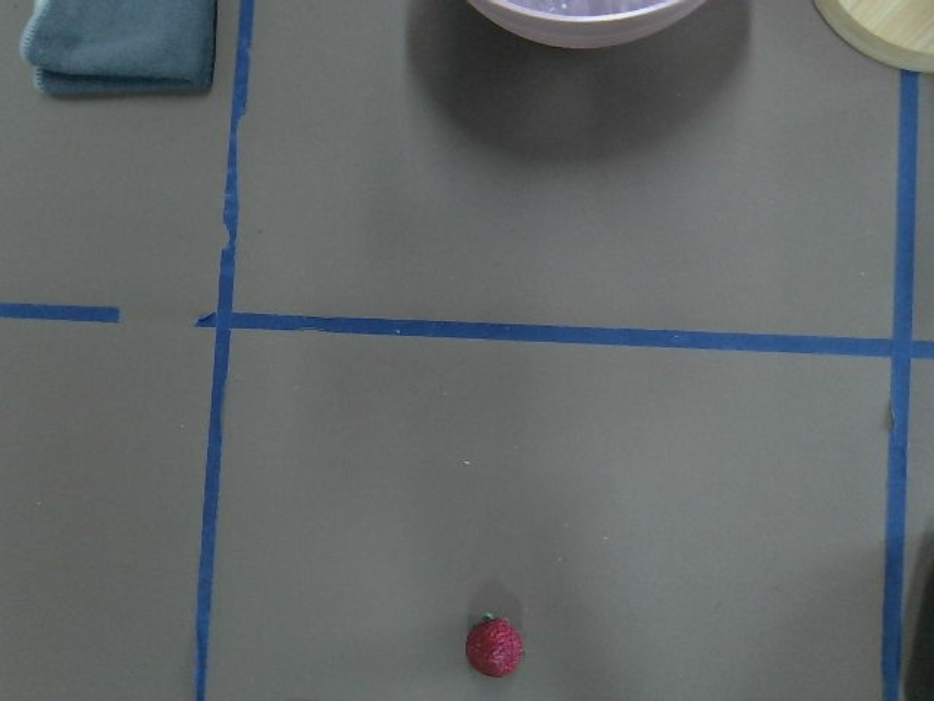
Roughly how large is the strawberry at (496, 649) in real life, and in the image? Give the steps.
Physical span ≈ 3.0 cm
Endpoints: (474, 627), (514, 667)
Apparent span = √((514 - 474)² + (667 - 627)²) = 57 px
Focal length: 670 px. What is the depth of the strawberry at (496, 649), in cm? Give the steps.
Depth = focal length × physical span / apparent span = 670 × 3.0 / 57 = 35.3 cm
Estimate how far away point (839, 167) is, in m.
0.380
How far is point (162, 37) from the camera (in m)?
0.418
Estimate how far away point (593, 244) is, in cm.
39.6
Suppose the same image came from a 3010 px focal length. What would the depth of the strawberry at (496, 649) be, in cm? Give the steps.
Depth = focal length × physical span / apparent span = 3010 × 3.0 / 57 = 158.4 cm
